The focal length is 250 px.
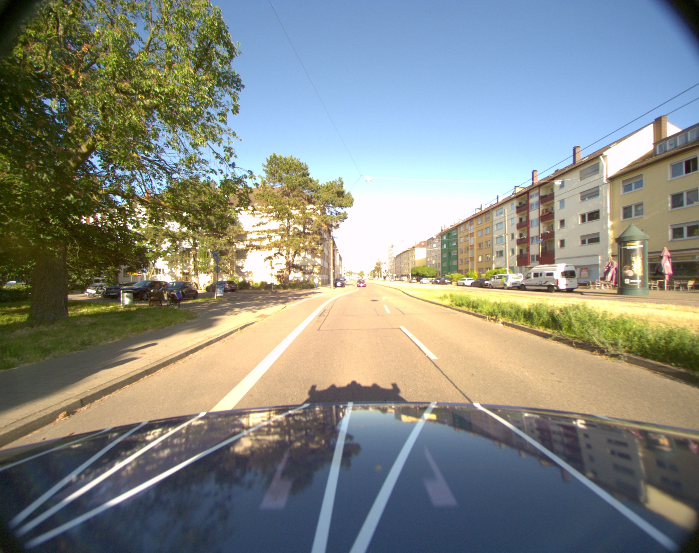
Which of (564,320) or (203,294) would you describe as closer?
(564,320)

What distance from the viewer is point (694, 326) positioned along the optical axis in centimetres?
671

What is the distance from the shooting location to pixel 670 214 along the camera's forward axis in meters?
23.0

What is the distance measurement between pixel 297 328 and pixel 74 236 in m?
8.77

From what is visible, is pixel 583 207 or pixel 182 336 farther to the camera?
pixel 583 207

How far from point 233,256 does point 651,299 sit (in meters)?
52.2

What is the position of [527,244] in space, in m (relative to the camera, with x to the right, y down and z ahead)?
(30.71, -5.98, 42.58)

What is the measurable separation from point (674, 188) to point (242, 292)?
146 feet

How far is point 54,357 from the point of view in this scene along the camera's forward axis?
16.3 ft

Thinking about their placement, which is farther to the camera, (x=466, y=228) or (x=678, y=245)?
(x=466, y=228)

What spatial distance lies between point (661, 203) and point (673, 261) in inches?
224

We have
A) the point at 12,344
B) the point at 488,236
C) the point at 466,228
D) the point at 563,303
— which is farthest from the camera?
the point at 466,228

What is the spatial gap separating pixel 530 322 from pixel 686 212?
29.6 meters

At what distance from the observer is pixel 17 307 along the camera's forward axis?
13542 mm

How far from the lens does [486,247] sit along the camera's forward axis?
174 feet

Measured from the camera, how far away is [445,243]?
76801mm

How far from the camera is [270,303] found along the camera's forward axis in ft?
59.1

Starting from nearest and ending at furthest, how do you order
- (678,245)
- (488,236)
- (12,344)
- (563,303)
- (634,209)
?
(12,344) < (563,303) < (678,245) < (634,209) < (488,236)

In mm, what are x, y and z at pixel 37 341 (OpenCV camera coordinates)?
(-7756, 1539, 6076)

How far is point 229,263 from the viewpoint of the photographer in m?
46.8

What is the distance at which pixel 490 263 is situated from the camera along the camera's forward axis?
169 feet

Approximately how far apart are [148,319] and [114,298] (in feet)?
56.3

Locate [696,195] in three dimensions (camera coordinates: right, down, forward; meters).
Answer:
(30.02, -7.27, 21.34)
